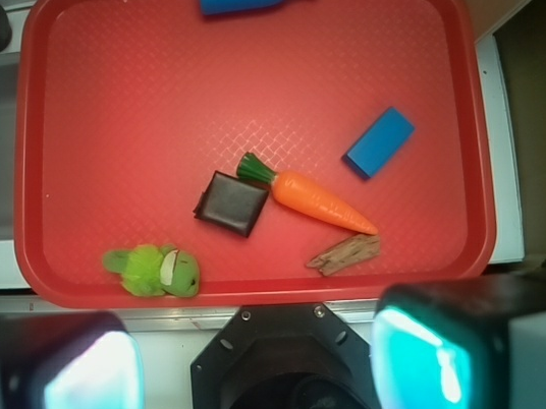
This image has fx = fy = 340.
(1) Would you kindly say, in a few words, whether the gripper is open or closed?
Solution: It is open.
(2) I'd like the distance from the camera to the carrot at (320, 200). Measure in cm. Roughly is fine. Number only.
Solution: 27
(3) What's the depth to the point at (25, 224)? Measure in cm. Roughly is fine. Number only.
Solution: 26
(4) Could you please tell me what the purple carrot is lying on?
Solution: The carrot is orange; it's on a red tray.
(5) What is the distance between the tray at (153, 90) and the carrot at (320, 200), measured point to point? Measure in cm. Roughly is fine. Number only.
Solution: 17
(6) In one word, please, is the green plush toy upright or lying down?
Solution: Lying
